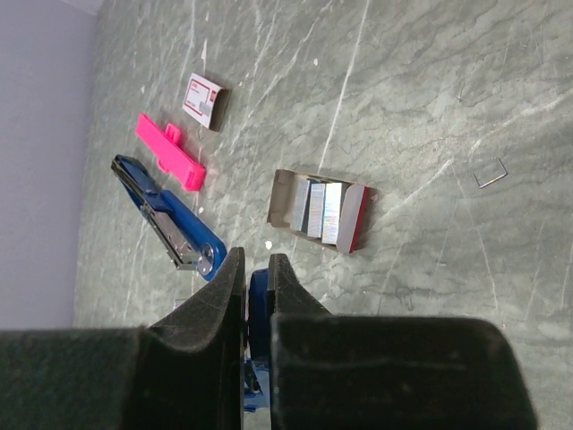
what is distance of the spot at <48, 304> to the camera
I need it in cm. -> It's 74.2 cm away.
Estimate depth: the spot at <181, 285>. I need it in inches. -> 15.4 in or so.
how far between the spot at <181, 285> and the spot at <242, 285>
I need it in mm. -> About 300 mm, straight-line.
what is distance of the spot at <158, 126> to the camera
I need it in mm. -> I'd estimate 473 mm.
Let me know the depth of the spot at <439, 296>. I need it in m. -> 0.182 m from the camera.
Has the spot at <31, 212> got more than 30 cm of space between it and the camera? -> yes
